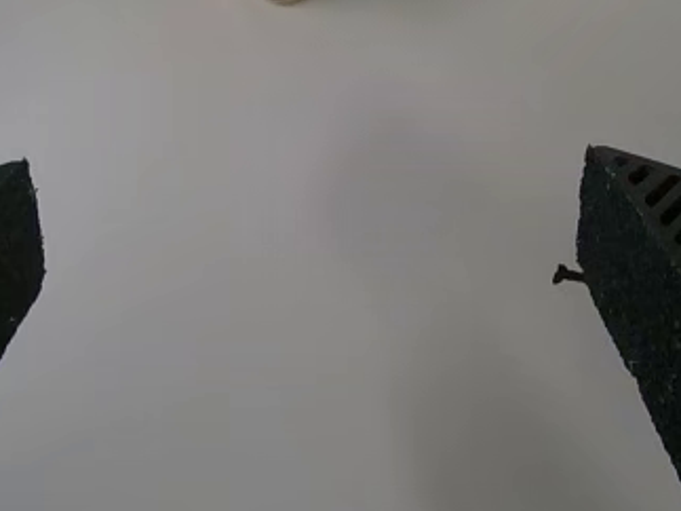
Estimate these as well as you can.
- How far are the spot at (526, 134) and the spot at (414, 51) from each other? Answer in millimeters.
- My estimate is 43mm.
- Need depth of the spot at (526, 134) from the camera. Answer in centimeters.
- Its depth is about 19.3cm.
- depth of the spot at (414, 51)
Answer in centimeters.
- It's about 21.8cm away.
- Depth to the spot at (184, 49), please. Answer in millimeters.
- 261mm from the camera.
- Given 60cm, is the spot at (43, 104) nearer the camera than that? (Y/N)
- Y
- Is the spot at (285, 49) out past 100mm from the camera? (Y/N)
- Y
